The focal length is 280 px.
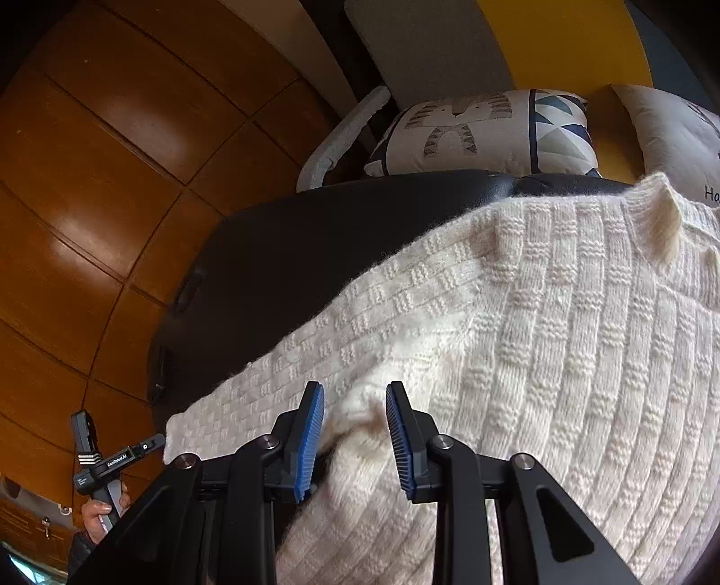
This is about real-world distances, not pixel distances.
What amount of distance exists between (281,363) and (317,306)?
6.6 centimetres

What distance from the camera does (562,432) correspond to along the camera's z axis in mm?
93

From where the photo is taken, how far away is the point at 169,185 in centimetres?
75.0

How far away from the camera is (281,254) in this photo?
0.388 metres

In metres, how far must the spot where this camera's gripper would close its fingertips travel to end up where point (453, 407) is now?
0.057

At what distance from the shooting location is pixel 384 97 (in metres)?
0.634

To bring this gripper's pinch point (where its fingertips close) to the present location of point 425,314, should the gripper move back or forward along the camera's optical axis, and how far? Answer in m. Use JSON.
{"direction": "forward", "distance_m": 0.052}

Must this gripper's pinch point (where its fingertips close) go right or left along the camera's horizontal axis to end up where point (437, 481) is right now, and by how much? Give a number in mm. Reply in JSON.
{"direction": "right", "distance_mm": 22}

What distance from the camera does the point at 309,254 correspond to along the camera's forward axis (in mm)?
335

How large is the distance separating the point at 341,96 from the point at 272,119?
34.8cm

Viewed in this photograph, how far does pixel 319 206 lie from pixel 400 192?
148mm

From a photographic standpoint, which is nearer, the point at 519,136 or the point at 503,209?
the point at 503,209

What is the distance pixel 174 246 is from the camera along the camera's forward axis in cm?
82.8

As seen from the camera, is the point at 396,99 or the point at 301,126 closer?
the point at 396,99

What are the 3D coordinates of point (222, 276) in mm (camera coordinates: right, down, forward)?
(-267, -76, 516)

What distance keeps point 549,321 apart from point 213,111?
119.5cm

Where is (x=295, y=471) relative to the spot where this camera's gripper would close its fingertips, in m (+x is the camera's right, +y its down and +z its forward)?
(-0.018, 0.010, -0.059)

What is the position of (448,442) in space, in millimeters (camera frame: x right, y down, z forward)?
(30, 40, 76)

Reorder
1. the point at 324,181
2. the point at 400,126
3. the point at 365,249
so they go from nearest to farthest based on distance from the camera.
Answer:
the point at 365,249 → the point at 400,126 → the point at 324,181

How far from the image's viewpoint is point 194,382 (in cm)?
37.8

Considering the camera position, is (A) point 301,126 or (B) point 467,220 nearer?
(B) point 467,220

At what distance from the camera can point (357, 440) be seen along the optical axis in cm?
15.2

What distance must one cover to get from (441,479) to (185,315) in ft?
2.175

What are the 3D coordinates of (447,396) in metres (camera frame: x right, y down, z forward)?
(0.053, 0.046, 0.145)

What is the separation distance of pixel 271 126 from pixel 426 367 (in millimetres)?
1194

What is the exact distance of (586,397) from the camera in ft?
0.305

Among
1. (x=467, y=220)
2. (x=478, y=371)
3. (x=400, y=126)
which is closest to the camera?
(x=478, y=371)
